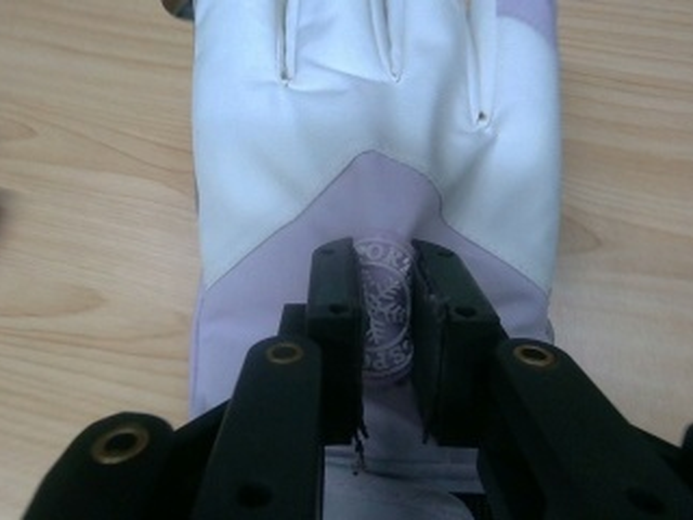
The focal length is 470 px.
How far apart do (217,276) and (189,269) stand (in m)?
0.062

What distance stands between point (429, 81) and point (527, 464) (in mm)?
92

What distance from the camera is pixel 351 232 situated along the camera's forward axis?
106 mm

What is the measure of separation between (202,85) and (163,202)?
0.064 metres

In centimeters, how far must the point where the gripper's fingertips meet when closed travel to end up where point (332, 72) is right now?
5.4

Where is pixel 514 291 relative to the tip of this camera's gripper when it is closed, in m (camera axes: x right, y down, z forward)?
(0.038, 0.002, 0.013)

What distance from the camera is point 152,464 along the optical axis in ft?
0.173

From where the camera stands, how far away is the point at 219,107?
0.120 metres

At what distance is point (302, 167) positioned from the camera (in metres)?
0.109

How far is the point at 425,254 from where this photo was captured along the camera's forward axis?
0.098m

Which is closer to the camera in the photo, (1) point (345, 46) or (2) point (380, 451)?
(2) point (380, 451)

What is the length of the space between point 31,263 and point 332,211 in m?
0.132

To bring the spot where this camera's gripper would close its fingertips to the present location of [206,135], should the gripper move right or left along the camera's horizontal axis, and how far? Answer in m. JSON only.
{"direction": "left", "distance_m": 0.042}

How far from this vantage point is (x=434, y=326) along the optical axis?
0.080 m

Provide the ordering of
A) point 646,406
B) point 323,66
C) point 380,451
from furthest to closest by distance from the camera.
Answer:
point 646,406, point 323,66, point 380,451

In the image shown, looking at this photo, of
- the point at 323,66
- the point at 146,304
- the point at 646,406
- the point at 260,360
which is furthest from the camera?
the point at 146,304

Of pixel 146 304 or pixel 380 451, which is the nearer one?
pixel 380 451

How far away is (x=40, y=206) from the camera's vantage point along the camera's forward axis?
182 mm

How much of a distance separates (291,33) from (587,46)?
0.140 m

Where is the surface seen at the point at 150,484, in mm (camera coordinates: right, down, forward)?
(-21, 24, 50)

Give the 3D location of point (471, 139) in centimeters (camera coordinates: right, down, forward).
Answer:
(3.3, -3.2, 12.7)

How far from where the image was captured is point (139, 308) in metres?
0.162

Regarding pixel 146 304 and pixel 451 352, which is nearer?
pixel 451 352

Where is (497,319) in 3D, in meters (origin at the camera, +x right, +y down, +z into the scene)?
(0.024, 0.009, 0.076)

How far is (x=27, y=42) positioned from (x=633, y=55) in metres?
0.277

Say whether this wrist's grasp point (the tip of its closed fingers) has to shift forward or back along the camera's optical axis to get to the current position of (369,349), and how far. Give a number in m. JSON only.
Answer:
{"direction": "back", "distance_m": 0.017}

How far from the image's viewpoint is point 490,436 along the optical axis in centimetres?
7.5
